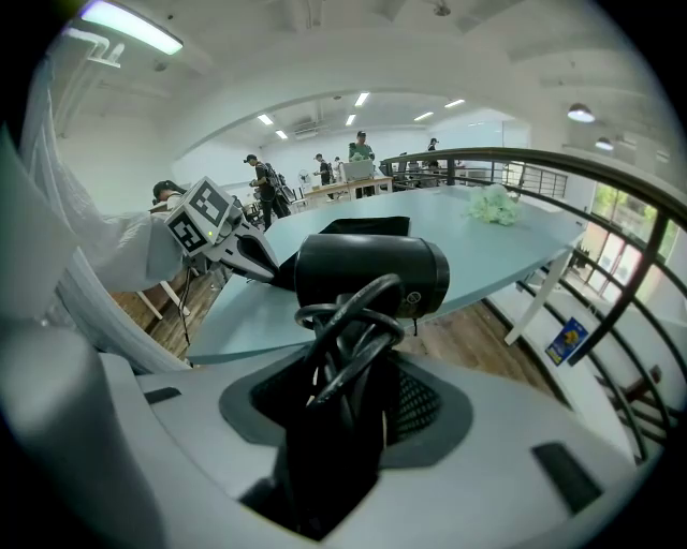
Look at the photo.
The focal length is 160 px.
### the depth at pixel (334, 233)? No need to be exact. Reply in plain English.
Measured from the camera, pixel (334, 233) is 0.43 meters away.

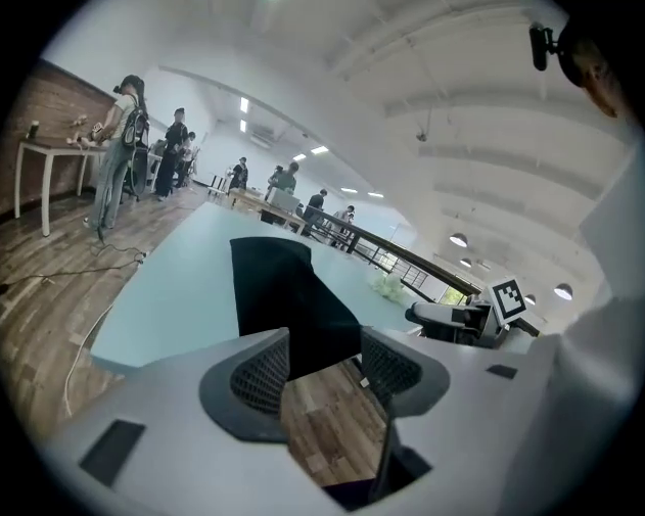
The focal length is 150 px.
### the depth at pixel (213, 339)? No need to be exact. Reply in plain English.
Measured from the camera, pixel (213, 339) is 0.14 meters away.

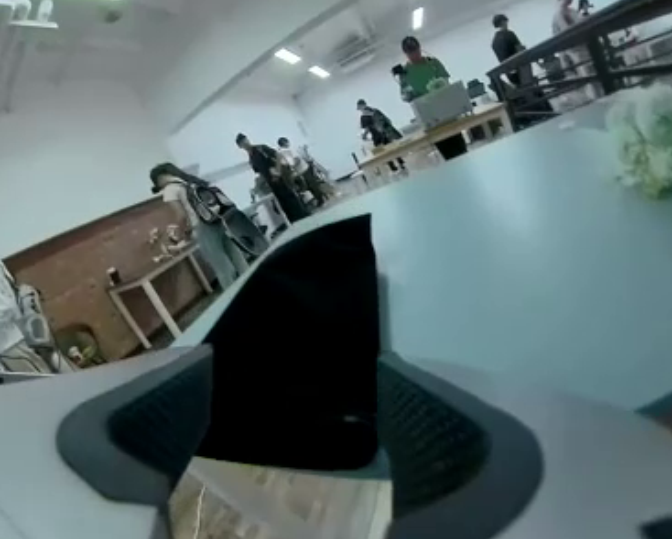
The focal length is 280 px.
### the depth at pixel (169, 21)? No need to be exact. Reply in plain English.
Measured from the camera, pixel (169, 21) is 2.00 meters away.

